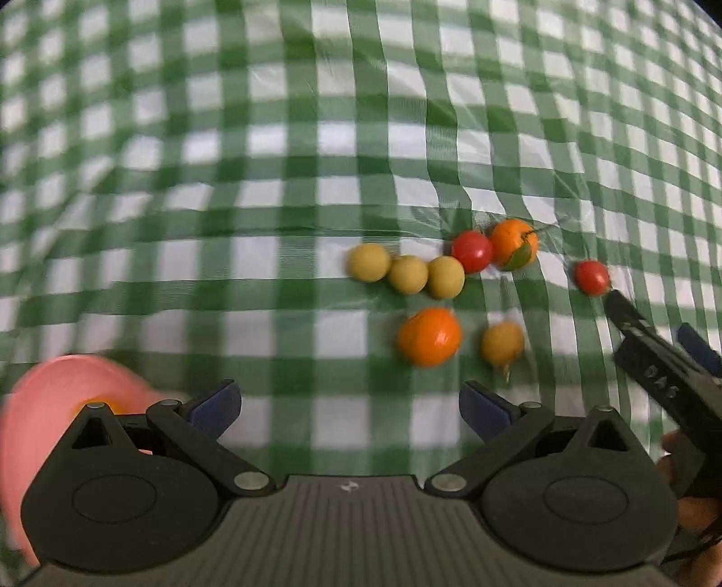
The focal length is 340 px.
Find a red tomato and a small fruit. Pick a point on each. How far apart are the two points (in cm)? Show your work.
Red tomato: at (472, 249), depth ≈ 21.5 cm
Small fruit: at (429, 337), depth ≈ 18.3 cm
Gap in the image plane ≈ 6.7 cm
Depth gap = 21.5 - 18.3 = 3.2 cm
Straight-line distance = √(gap in the image plane² + depth gap²) = √(6.7² + 3.2²) = 7.4 cm
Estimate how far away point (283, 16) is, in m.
0.20
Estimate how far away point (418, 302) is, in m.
0.22
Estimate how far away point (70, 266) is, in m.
0.20
